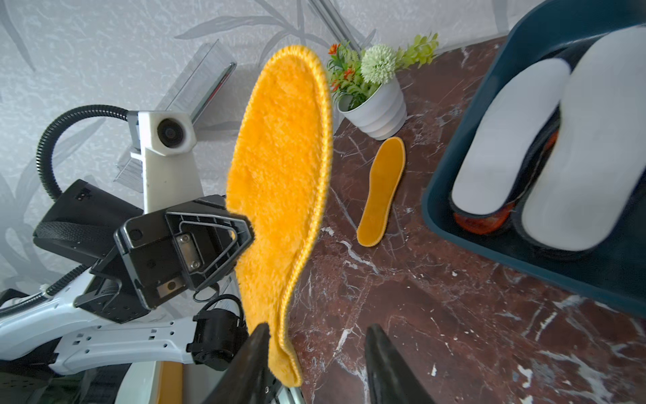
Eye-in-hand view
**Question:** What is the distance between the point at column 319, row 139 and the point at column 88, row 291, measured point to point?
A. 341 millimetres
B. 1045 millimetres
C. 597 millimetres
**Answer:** A

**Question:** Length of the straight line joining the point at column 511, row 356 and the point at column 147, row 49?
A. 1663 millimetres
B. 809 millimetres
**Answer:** B

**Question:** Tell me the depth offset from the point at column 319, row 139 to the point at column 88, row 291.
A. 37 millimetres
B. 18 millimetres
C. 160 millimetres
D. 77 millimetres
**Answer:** C

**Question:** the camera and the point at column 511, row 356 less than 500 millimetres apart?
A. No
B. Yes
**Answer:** B

